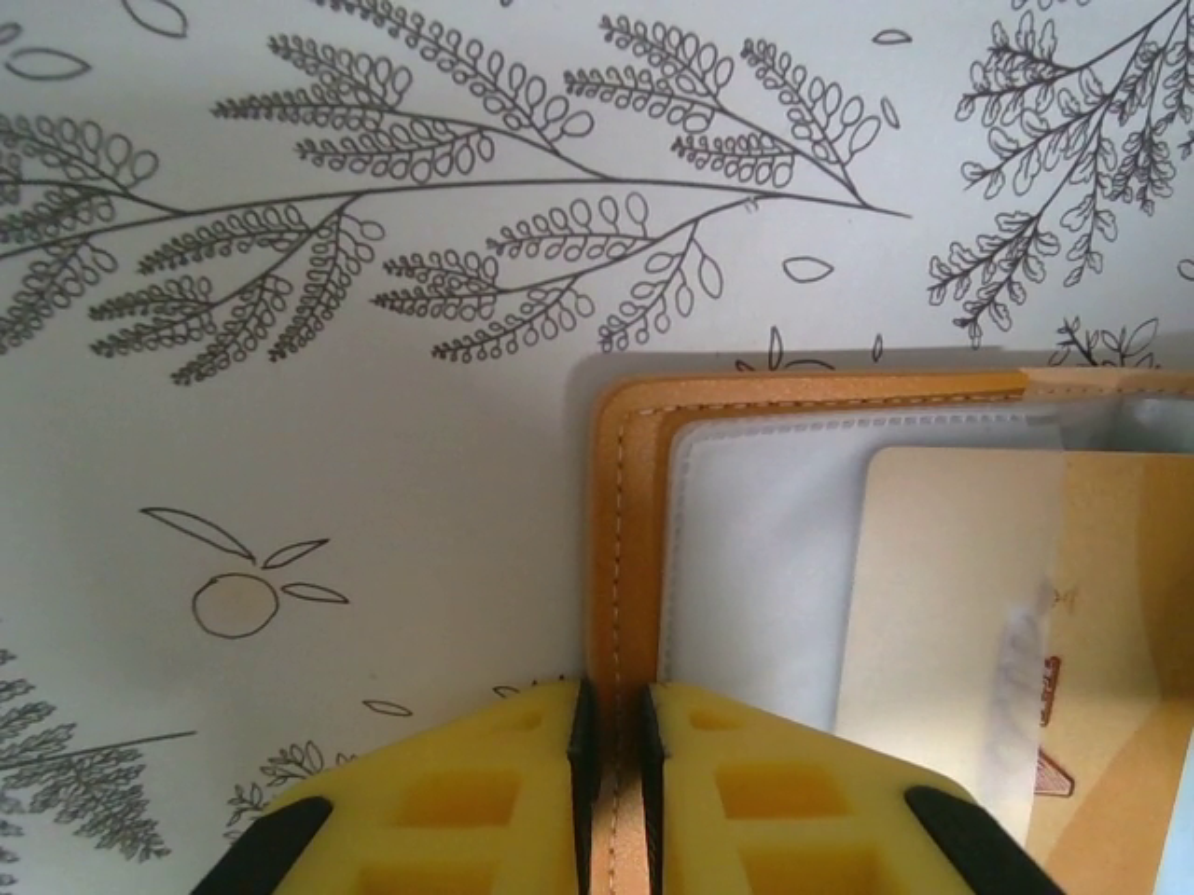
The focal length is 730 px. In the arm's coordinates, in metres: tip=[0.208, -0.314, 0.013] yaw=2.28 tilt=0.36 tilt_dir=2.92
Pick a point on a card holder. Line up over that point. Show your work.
Card holder: at (631, 485)
Spot straight below the gripper: (617, 714)
Gap right in the picture ≈ 0.002 m
Gap up in the picture ≈ 0.031 m
Picture right, in the arm's axes = (cos(yaw), sin(yaw)) = (cos(2.28), sin(2.28)) = (-0.651, 0.759)
Picture up, in the arm's axes = (-sin(yaw), cos(yaw)) = (-0.759, -0.651)
Move = gap right × picture right + gap up × picture up = 0.002 × (-0.651, 0.759) + 0.031 × (-0.759, -0.651) = (-0.025, -0.019) m
Target = tip + move = (0.208, -0.314) + (-0.025, -0.019) = (0.183, -0.333) m
Distance to move = √((-0.025)² + (-0.019)²) = 0.031 m
Lined up already (within 0.02 m)? 0.031 ≥ 0.02, so no
